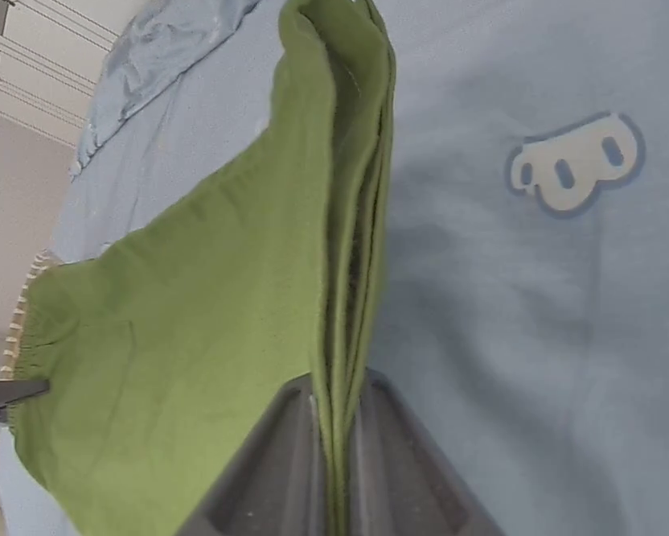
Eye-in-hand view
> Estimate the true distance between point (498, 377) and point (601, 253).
55 mm
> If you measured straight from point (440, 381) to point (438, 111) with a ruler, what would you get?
124 mm
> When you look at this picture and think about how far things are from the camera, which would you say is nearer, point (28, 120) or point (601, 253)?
Point (601, 253)
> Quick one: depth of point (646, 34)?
120 mm
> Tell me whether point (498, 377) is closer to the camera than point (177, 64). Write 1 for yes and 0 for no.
1
